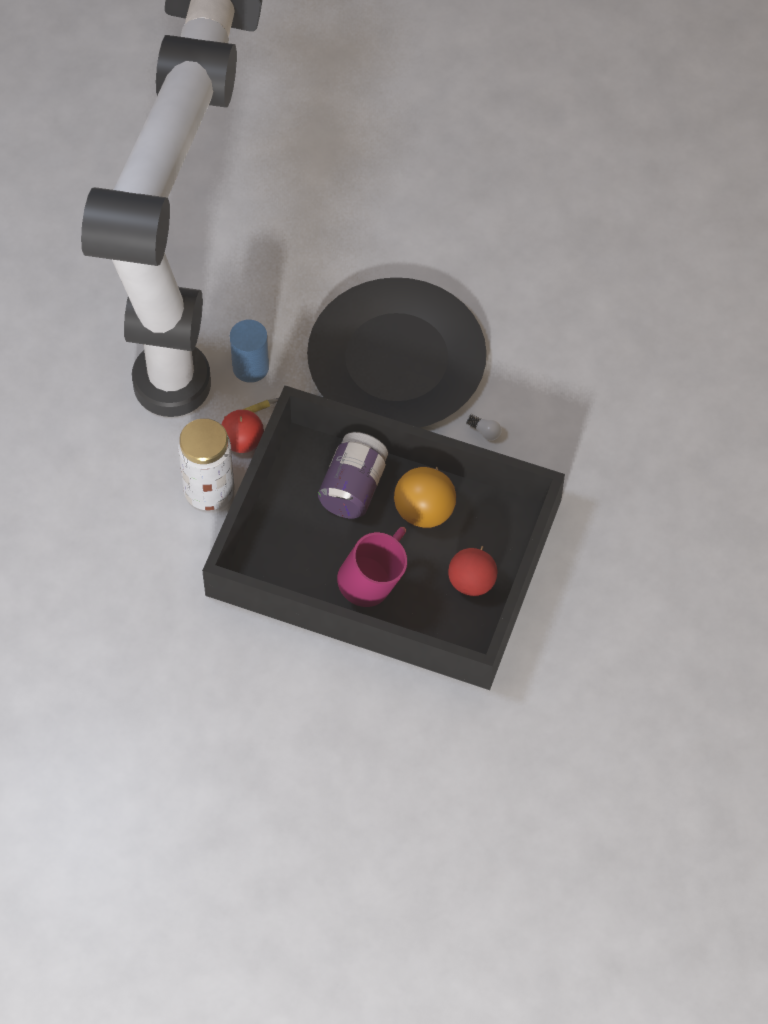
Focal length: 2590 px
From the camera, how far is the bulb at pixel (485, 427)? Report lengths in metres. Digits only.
3.53
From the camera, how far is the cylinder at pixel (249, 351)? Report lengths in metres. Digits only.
3.52
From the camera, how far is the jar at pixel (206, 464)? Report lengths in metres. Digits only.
3.39
